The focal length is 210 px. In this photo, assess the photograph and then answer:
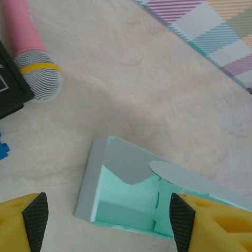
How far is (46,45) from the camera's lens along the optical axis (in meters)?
0.263

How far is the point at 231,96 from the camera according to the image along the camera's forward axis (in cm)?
65.2

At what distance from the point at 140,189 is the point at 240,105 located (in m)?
0.523

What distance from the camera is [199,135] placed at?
1.576 ft

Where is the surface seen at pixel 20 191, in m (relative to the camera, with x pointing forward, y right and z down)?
(0.210, -0.112, 0.070)

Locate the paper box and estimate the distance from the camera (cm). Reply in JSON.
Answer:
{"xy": [136, 189], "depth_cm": 32.1}

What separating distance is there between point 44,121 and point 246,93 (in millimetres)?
732

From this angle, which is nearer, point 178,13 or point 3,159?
point 3,159

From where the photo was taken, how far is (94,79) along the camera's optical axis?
1.007 ft

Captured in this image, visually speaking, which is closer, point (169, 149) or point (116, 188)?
point (116, 188)

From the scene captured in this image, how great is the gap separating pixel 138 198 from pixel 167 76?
0.840 feet

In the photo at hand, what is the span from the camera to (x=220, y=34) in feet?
1.781

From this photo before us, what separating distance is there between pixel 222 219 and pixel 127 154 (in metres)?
0.149

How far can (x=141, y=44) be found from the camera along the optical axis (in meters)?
0.401

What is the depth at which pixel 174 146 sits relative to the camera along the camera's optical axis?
1.345ft

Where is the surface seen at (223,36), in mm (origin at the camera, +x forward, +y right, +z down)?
(554, 252, -230)

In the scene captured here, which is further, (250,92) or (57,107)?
(250,92)

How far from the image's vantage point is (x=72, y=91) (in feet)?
0.910
